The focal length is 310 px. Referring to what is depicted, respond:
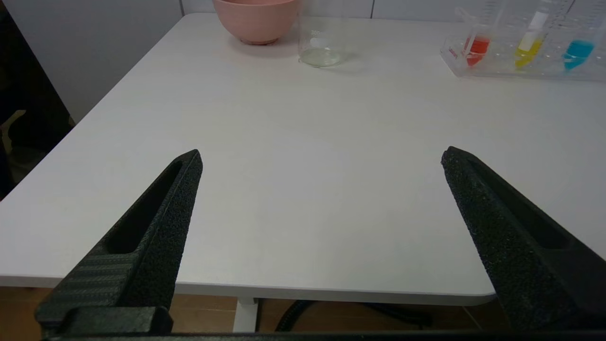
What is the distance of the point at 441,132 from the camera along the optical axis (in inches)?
13.94

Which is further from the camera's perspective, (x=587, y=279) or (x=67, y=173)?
(x=67, y=173)

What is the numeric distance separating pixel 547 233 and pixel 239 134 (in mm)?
304

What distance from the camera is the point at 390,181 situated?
0.297m

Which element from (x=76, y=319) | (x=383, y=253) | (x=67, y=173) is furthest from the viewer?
(x=67, y=173)

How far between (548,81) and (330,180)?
0.387 metres

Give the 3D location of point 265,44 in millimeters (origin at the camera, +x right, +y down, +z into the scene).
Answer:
(-58, -212, 521)

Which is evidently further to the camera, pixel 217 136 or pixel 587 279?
pixel 217 136

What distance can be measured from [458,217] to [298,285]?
0.153 meters

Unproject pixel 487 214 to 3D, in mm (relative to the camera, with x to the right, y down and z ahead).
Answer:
(57, 14, 91)

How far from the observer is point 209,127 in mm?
355

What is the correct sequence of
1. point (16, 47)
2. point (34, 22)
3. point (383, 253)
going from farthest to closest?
point (16, 47) > point (34, 22) > point (383, 253)

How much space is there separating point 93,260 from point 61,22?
88.3 centimetres

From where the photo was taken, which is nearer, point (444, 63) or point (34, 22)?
point (444, 63)

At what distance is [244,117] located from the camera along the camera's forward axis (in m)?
0.369

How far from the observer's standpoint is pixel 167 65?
1.501 feet

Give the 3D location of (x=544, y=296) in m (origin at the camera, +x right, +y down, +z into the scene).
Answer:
(0.055, 0.029, 0.068)

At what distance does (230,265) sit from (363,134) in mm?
206

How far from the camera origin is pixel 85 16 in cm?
68.5

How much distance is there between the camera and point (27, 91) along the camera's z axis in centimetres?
91.2

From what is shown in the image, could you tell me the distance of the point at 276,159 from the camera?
0.317 meters

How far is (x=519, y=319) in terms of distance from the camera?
76mm

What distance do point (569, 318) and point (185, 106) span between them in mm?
393
